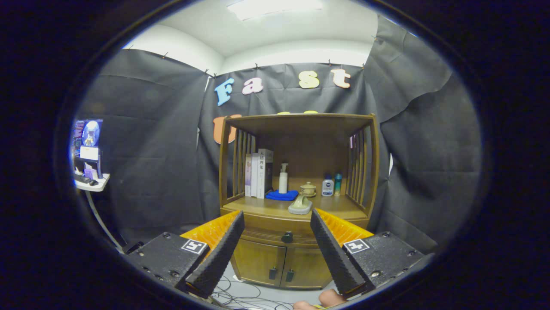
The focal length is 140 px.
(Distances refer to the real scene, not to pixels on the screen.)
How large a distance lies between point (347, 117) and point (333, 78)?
1.09m

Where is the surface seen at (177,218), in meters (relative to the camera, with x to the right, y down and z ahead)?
(-0.884, 0.610, 0.838)

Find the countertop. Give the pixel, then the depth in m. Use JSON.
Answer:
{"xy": [266, 209], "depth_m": 0.495}

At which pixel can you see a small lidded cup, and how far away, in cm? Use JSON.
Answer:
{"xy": [308, 189], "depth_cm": 66.6}

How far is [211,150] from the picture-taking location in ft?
3.72

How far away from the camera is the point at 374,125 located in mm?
382

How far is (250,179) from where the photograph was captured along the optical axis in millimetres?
656

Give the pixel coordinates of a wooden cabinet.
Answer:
[259, 261]

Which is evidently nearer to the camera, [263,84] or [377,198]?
[377,198]

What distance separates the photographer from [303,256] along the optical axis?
362mm

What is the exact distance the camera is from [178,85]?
84.4cm

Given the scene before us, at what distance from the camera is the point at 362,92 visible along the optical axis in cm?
103.5

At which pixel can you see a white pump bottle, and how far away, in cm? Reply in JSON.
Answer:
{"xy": [283, 178], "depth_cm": 73.5}

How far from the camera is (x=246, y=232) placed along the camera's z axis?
45.2 centimetres

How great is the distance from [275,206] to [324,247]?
0.47m

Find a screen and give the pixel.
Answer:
(88, 146)

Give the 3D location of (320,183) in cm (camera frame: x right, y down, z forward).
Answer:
(23.4, 17.0, 73.6)

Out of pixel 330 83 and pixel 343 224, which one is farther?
pixel 330 83

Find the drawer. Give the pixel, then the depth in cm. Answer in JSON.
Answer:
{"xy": [275, 234], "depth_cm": 41.1}

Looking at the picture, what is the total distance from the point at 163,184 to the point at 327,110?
5.100ft

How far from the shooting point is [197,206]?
104.9 centimetres

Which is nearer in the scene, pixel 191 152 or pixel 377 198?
pixel 377 198

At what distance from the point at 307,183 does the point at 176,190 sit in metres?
1.03
